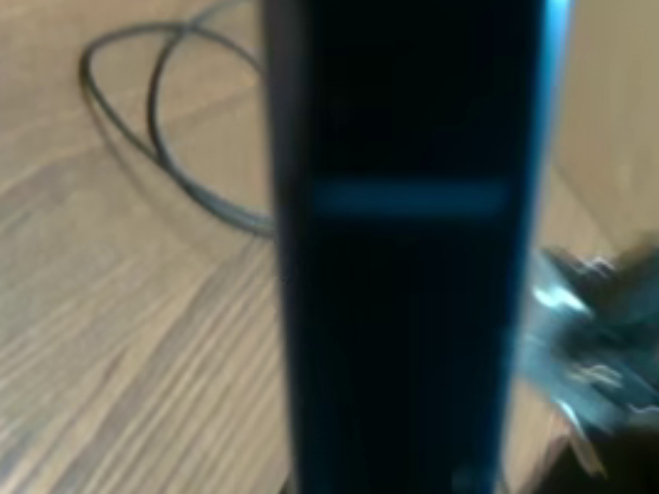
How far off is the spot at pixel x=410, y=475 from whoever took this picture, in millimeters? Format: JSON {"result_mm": 54}
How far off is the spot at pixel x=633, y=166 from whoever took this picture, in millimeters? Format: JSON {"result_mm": 959}
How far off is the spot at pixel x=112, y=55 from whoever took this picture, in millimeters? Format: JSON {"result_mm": 519}
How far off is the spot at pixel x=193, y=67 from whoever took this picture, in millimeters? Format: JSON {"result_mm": 570}
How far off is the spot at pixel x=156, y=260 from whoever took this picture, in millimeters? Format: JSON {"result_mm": 462}
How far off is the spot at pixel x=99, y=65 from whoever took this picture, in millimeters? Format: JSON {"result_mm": 505}
